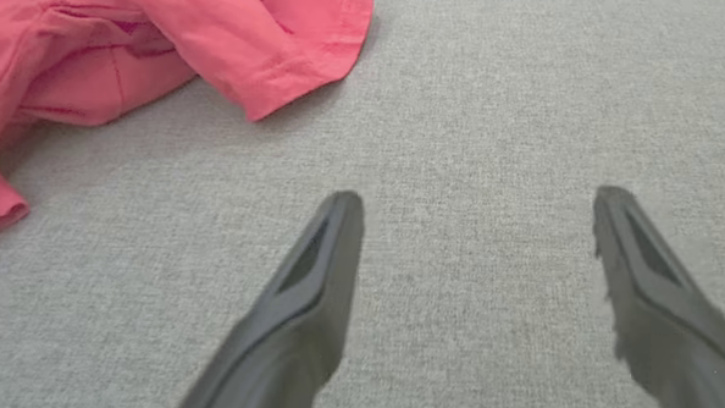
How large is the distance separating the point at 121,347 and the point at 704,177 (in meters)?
0.226

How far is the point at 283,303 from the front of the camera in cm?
8.5

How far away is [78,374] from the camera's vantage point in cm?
20.3

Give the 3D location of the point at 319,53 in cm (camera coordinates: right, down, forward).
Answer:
(-2.2, -7.8, 31.2)

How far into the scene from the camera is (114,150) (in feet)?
0.898

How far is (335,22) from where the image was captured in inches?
12.59

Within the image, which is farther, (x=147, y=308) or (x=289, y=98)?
(x=289, y=98)

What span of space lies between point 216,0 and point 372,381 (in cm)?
17.8

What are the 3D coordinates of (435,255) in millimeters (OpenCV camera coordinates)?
(27, 19, 217)

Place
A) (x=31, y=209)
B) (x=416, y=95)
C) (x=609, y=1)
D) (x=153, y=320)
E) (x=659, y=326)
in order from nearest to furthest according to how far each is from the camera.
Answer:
(x=659, y=326) < (x=153, y=320) < (x=31, y=209) < (x=416, y=95) < (x=609, y=1)

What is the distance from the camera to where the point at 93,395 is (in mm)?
198

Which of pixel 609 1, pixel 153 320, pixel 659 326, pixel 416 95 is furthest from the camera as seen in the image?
pixel 609 1

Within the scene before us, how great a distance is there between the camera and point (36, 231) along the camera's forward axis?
24.4cm

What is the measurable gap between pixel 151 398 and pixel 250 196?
82 mm

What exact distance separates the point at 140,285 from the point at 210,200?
41 millimetres

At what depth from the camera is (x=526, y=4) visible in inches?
13.98

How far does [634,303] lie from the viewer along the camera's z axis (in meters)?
0.077

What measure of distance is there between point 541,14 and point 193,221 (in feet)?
0.763

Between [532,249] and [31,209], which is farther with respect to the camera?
[31,209]

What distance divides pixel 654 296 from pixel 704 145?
20.7 centimetres

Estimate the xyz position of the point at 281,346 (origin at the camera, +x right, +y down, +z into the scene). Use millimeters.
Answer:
(-10, 18, 79)

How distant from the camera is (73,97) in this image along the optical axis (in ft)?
0.885
